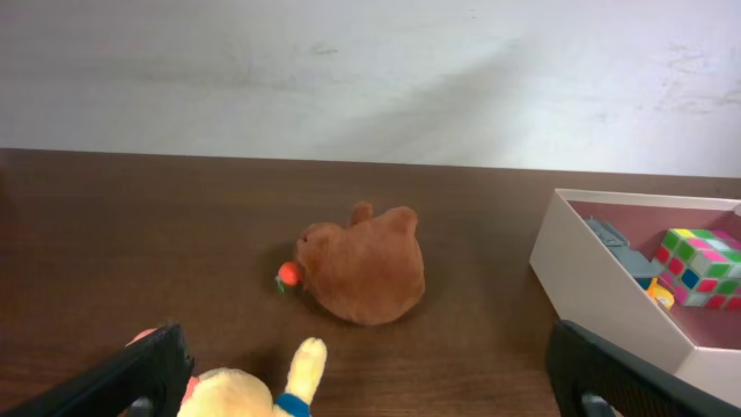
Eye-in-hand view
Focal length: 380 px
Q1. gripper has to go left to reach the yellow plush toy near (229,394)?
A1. Yes.

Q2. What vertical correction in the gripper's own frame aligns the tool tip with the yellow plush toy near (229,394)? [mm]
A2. down: 103

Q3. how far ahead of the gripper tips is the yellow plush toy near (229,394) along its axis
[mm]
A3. 63

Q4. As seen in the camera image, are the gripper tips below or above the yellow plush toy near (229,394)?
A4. Above.

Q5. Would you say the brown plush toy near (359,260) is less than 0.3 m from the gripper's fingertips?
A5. Yes.

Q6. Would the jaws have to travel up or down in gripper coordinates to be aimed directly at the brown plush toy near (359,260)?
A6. down

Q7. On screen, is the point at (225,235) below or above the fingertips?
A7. Above.

